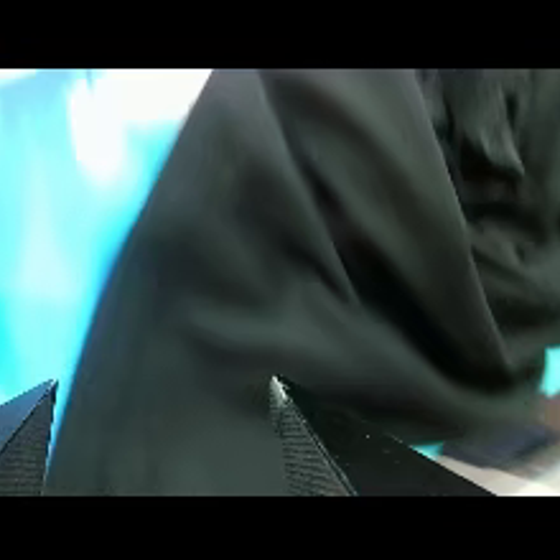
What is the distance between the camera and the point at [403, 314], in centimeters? 28 cm or so.
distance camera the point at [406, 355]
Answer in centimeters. I'd say 28 cm.
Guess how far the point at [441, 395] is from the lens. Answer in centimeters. That's 29 cm.
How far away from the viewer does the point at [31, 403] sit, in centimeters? Its depth is about 14 cm.
